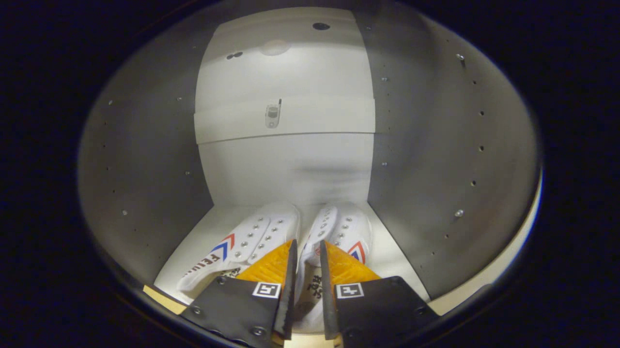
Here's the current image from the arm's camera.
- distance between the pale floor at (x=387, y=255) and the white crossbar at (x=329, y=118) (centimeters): 25
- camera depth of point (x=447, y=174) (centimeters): 10
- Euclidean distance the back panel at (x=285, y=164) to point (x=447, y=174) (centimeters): 24
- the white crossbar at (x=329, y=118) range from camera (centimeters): 24
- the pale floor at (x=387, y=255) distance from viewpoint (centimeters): 16
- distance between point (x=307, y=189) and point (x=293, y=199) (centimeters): 3
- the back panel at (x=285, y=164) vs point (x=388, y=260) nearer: point (x=388, y=260)
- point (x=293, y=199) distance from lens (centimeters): 30
